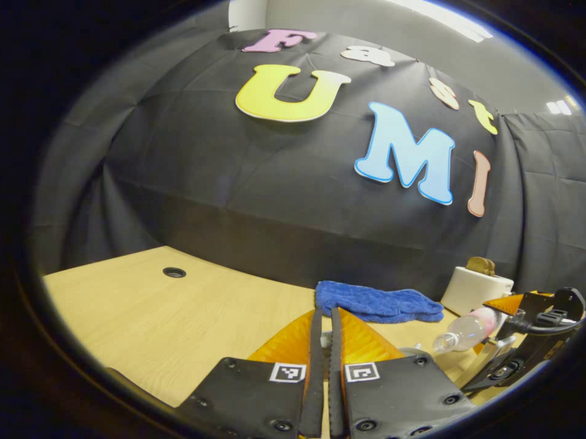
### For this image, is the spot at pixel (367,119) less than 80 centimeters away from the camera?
yes

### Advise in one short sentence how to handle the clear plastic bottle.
Grip it gently around its body so it doesn't get crushed.

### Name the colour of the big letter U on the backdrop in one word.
Yellow

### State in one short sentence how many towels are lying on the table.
There is one towel on the table.

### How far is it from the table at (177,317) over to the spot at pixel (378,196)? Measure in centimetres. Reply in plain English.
Going straight from the table at (177,317) to the spot at pixel (378,196) covers 56.6 centimeters.

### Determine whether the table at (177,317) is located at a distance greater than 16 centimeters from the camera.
yes

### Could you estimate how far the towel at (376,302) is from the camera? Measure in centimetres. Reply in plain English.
The range from the camera to the towel at (376,302) is 39.8 centimeters.

